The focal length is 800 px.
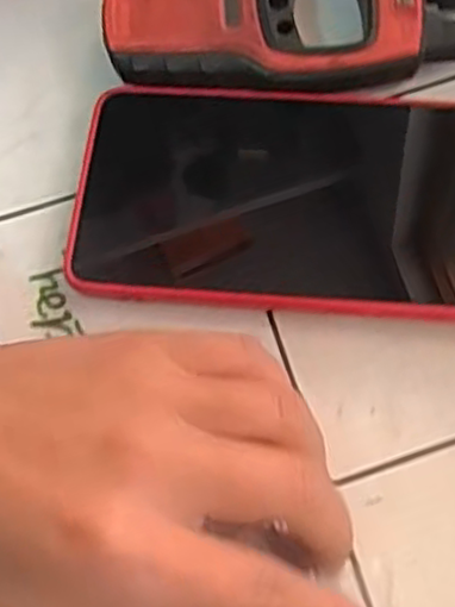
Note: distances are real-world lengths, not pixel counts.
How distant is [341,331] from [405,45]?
0.325 feet

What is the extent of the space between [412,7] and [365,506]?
165mm

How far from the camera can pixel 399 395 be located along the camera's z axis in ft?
0.824

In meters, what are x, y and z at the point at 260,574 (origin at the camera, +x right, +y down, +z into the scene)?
(0.008, 0.063, 0.193)

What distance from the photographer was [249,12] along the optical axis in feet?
0.876

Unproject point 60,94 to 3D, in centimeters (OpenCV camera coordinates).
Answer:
(-6.1, -7.6, 28.9)

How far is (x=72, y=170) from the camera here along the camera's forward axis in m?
0.280

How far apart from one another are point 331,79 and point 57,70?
10.1 centimetres

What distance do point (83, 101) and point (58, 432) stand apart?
13.7 centimetres

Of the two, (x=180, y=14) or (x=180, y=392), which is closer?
(x=180, y=392)

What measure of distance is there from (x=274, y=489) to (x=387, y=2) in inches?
6.67

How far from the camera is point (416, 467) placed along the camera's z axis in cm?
24.5

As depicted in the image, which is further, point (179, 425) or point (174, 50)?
point (174, 50)

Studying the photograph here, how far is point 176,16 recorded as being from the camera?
0.885ft

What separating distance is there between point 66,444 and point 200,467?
0.105 feet

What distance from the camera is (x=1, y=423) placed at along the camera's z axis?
200 mm

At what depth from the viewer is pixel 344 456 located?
24.7 cm

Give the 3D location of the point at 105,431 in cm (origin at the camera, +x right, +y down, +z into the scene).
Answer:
(-2.9, 3.0, 19.6)

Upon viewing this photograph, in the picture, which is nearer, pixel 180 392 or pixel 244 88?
pixel 180 392

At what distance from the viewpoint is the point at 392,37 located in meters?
0.261

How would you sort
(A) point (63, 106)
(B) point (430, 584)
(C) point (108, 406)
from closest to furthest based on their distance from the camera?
1. (C) point (108, 406)
2. (B) point (430, 584)
3. (A) point (63, 106)

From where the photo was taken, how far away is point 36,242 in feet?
0.909

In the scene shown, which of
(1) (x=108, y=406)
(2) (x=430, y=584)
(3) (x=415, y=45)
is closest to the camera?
(1) (x=108, y=406)
